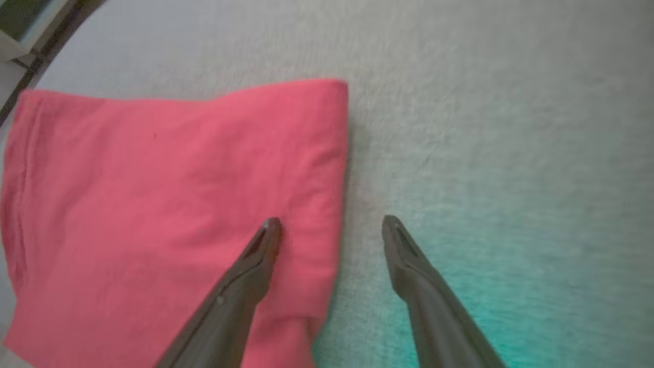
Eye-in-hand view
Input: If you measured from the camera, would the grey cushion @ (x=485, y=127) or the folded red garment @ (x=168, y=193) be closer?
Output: the grey cushion
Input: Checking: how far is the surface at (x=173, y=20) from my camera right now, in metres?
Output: ~0.222 m
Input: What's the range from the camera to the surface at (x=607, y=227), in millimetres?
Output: ~80 mm
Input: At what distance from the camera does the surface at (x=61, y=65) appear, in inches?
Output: ~13.0 in
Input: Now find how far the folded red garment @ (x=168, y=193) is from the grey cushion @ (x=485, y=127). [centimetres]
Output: ~15.6 cm
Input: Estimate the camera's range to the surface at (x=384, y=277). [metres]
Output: ~0.101 m
